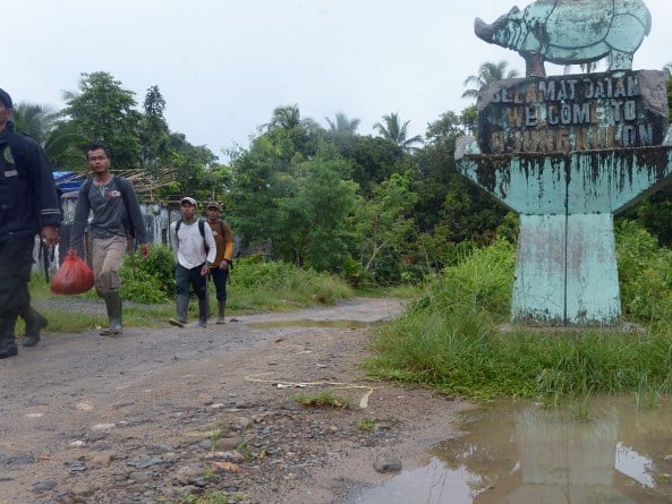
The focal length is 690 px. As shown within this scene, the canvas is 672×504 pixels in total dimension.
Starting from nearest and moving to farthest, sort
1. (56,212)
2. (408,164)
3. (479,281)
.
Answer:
(56,212), (479,281), (408,164)

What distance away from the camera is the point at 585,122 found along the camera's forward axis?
19.6 ft

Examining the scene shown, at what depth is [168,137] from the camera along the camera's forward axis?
27373 millimetres

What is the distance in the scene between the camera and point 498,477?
288 centimetres

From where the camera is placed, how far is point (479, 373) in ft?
14.6

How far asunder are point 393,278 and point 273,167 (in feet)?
19.8

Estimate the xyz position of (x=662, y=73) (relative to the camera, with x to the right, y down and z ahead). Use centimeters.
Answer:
(283, -155, 588)

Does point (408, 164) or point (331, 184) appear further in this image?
point (408, 164)

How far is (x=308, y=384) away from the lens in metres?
4.29

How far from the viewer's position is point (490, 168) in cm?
614

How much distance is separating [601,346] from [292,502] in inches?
108

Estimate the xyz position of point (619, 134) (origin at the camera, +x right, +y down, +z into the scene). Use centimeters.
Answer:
(244, -102, 588)

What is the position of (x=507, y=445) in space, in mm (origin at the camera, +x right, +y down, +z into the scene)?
(818, 926, 3287)

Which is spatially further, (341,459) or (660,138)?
(660,138)

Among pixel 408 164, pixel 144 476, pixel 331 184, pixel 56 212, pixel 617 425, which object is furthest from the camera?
pixel 408 164

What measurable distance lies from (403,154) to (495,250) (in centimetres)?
2636

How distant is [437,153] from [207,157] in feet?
31.9

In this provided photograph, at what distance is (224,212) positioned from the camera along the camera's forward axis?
76.2ft

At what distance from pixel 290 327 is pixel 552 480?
5658 mm

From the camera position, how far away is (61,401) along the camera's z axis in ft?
12.9

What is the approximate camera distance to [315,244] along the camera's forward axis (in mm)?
21886

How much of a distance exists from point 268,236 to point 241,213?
1111 mm

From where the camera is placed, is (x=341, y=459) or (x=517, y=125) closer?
(x=341, y=459)
